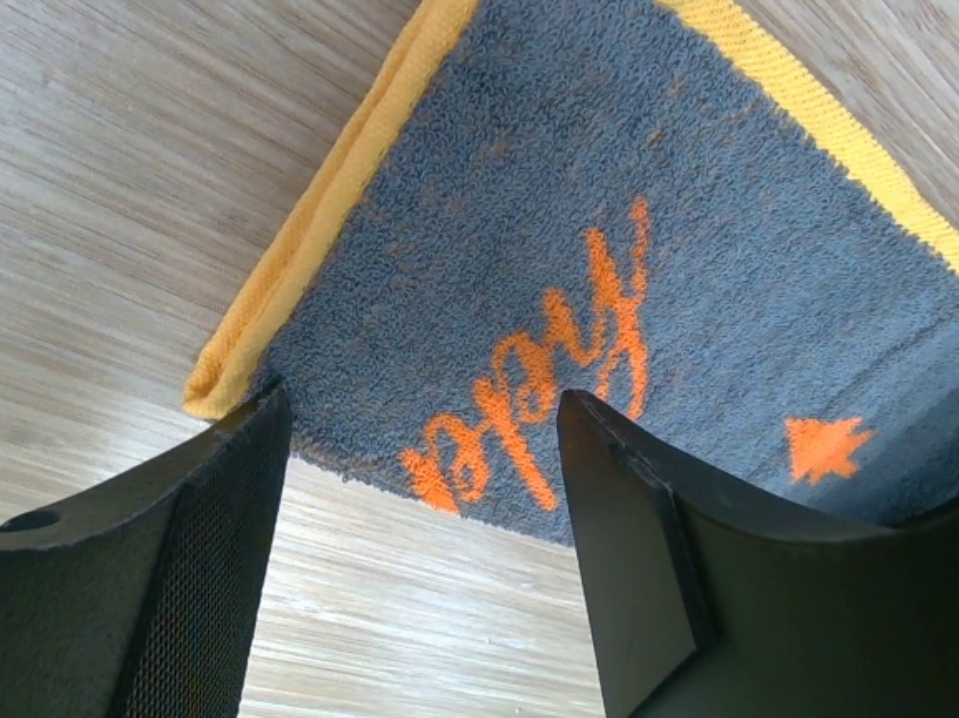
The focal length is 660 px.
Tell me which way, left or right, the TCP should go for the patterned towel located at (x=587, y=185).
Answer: Relative to the end effector, the patterned towel located at (x=587, y=185) falls on the right.
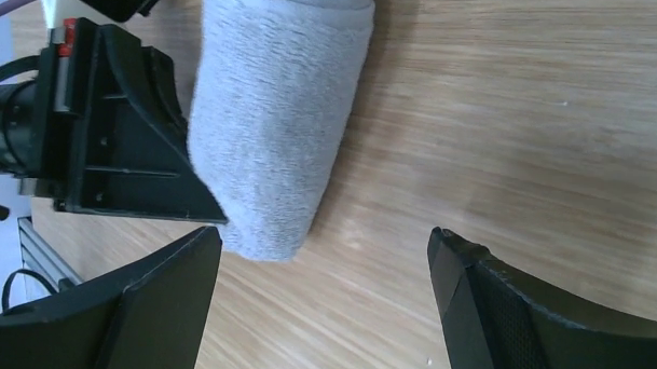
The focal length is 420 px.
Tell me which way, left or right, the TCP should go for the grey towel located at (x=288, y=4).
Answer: Relative to the end effector, the grey towel located at (x=288, y=4) falls on the left.
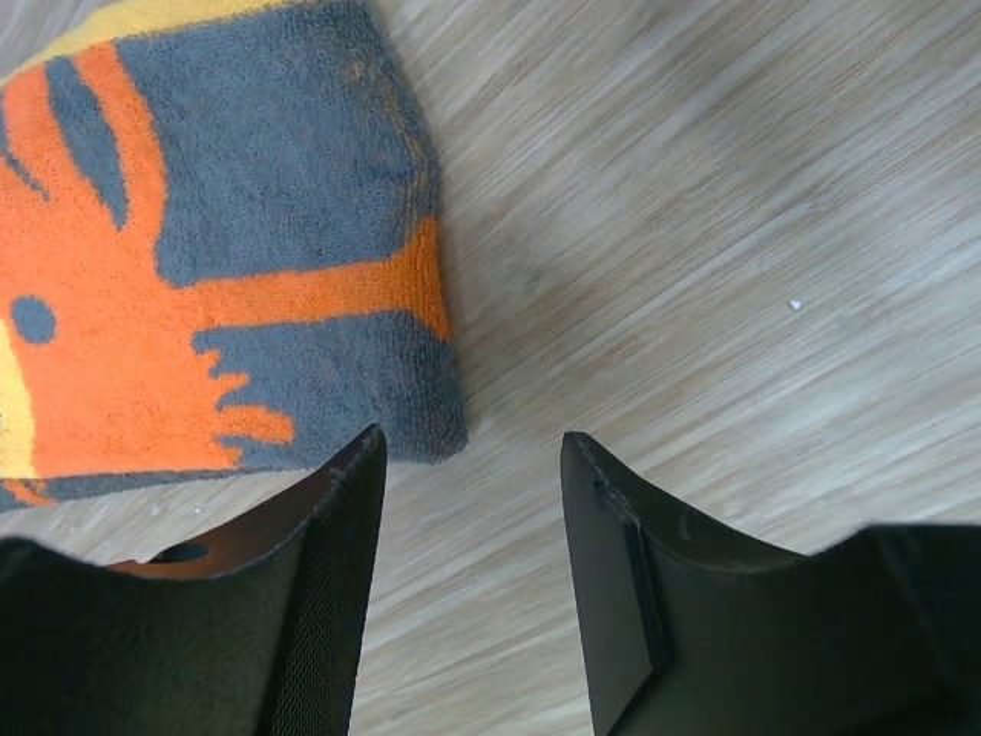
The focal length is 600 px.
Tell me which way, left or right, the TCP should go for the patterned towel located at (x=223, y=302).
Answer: Relative to the end effector, the patterned towel located at (x=223, y=302) falls on the left.
